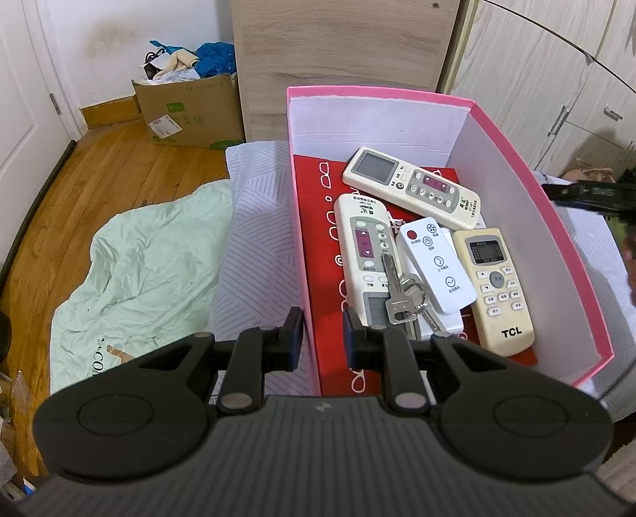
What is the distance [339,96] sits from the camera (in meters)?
0.263

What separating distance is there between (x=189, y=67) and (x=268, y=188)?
708 mm

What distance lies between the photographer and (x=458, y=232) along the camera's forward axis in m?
0.258

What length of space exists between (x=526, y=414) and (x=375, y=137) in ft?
0.998

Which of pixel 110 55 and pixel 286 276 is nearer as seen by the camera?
pixel 286 276

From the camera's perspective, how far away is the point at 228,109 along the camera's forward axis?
72.0 centimetres

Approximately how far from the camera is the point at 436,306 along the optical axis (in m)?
0.224

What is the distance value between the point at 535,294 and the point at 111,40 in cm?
134.6

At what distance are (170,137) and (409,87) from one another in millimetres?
741

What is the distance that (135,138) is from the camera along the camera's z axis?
0.929 meters

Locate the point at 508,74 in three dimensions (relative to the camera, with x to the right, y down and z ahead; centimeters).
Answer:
(42.5, -38.9, 49.0)

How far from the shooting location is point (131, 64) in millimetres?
795

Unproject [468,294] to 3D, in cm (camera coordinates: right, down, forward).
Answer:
(12.4, 4.0, 22.6)

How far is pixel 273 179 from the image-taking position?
33.6cm

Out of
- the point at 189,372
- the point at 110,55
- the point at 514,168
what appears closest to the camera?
the point at 189,372

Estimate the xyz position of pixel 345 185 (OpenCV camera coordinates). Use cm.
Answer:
(2.5, -6.1, 30.1)

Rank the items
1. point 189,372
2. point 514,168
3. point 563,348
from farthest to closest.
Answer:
point 514,168, point 563,348, point 189,372

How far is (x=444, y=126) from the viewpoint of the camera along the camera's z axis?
302 millimetres

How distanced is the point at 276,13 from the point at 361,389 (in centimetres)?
63.0

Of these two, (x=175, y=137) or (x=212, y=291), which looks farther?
(x=175, y=137)

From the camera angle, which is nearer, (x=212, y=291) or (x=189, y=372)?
(x=189, y=372)

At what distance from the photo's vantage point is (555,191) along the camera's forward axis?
0.258 meters

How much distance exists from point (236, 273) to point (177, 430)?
222 millimetres
